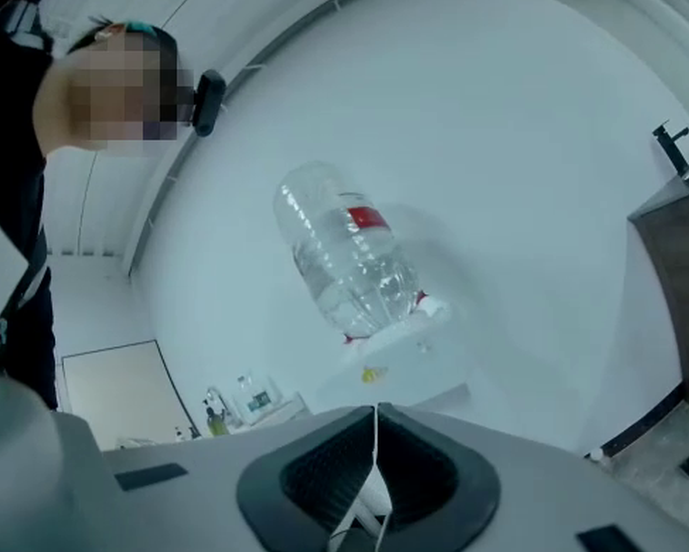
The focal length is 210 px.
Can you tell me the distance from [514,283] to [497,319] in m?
0.11

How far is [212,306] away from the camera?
3.743ft

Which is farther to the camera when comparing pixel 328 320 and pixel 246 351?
pixel 246 351

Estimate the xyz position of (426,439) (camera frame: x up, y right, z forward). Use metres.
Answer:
(-0.057, 0.027, 0.059)

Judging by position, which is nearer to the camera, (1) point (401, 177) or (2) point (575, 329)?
(2) point (575, 329)

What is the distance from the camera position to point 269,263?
924mm

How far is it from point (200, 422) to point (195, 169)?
73.72 inches

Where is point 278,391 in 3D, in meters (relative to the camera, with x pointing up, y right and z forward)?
(-0.509, -0.311, 0.873)

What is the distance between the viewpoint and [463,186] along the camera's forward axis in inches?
22.47

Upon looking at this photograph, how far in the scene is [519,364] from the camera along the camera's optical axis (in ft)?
1.50

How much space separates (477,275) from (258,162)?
1.11 metres

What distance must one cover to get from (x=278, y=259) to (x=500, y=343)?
34.17 inches

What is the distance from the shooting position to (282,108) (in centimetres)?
98.7

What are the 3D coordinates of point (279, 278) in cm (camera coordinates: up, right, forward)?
(-0.7, -27.2, 89.1)

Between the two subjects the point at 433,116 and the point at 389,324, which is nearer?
the point at 389,324

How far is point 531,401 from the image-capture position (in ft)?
1.39

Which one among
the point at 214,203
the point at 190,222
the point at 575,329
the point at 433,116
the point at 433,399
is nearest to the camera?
the point at 433,399

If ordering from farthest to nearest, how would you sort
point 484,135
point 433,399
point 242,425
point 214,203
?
point 214,203, point 242,425, point 484,135, point 433,399

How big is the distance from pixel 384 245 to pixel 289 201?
256 millimetres

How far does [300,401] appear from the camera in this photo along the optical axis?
80.6 cm

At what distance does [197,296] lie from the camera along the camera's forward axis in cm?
124.0

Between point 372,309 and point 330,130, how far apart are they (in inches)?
31.38

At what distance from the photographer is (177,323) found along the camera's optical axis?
140.5 centimetres
